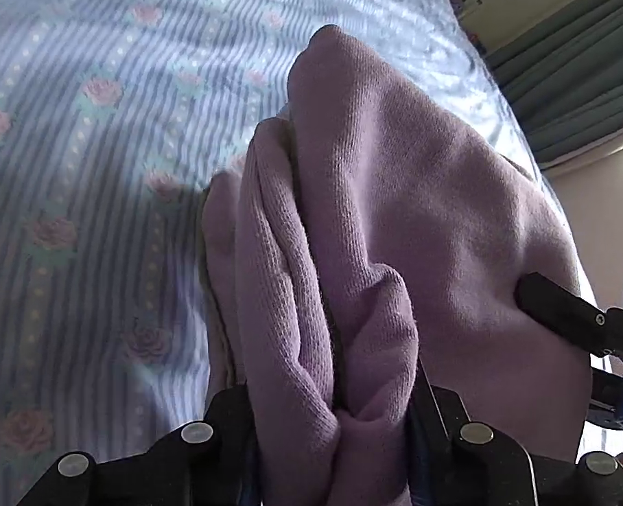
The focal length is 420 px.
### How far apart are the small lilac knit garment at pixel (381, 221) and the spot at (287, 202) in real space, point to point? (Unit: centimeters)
about 3 centimeters

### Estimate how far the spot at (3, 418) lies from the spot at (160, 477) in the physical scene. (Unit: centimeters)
about 11 centimeters

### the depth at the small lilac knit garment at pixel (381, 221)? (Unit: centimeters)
about 13 centimeters

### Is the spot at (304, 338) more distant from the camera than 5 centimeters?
yes

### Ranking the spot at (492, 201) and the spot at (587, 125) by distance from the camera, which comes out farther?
the spot at (587, 125)

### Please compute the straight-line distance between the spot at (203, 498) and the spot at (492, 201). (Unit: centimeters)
about 14 centimeters

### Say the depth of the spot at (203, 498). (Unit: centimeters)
about 7 centimeters

